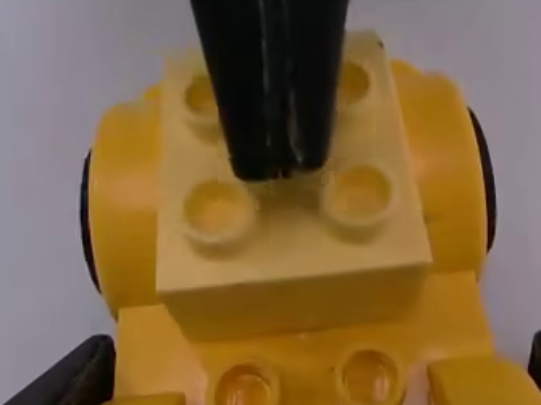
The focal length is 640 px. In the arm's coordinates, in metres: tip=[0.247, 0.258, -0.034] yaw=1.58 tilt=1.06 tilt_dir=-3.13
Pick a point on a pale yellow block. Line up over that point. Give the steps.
Pale yellow block: pixel (289, 241)
Going straight down, the gripper lands at: (328, 371)
Error right in the picture ≈ -0.005 m
Error up in the picture ≈ 0.008 m
Picture right, in the arm's axes = (cos(yaw), sin(yaw)) = (cos(1.58), sin(1.58)) = (-0.009, 1.000)
Picture up, in the arm's axes = (-sin(yaw), cos(yaw)) = (-1.000, -0.009)
Move = error right · picture right + error up · picture up = -0.005 · (-0.009, 1.000) + 0.008 · (-1.000, -0.009) = (-0.008, -0.005) m
Goal = tip + move = (0.247, 0.258) + (-0.008, -0.005) = (0.239, 0.253) m
Distance to move = √((-0.008)² + (-0.005)²) = 0.009 m
Lined up to begin with (within 0.02 m)? 0.009 < 0.02, so yes
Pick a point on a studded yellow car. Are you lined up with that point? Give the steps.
Studded yellow car: pixel (170, 342)
Going straight down, the gripper lands at: (328, 371)
Error right in the picture ≈ -0.022 m
Error up in the picture ≈ 0.001 m
Picture right, in the arm's axes = (cos(yaw), sin(yaw)) = (cos(1.58), sin(1.58)) = (-0.009, 1.000)
Picture up, in the arm's axes = (-sin(yaw), cos(yaw)) = (-1.000, -0.009)
Move = error right · picture right + error up · picture up = -0.022 · (-0.009, 1.000) + 0.001 · (-1.000, -0.009) = (-0.001, -0.022) m
Goal = tip + move = (0.247, 0.258) + (-0.001, -0.022) = (0.246, 0.236) m
Distance to move = √((-0.001)² + (-0.022)²) = 0.022 m
Lined up (within 0.02 m)? 0.022 ≥ 0.02, so no
